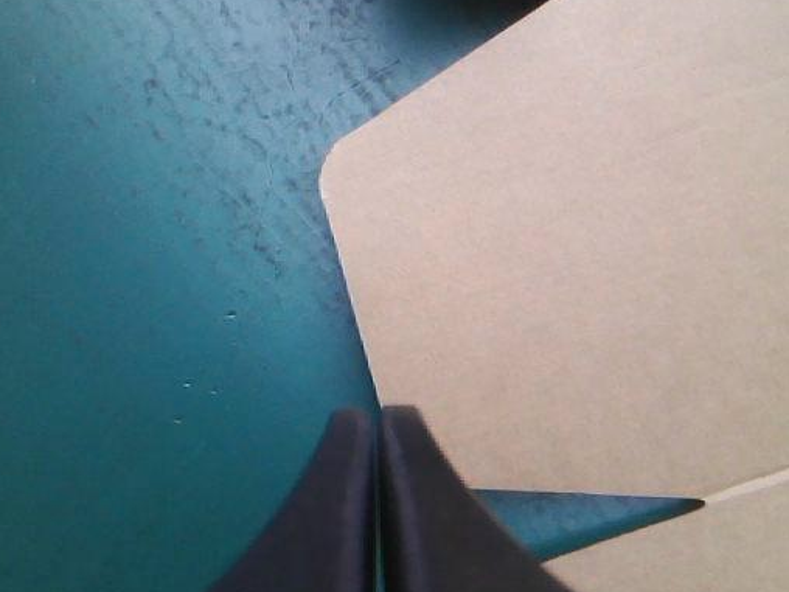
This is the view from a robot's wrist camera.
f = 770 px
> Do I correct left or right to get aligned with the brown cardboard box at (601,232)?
I'm going with right.
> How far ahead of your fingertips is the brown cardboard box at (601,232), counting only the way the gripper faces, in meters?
About 0.161 m.
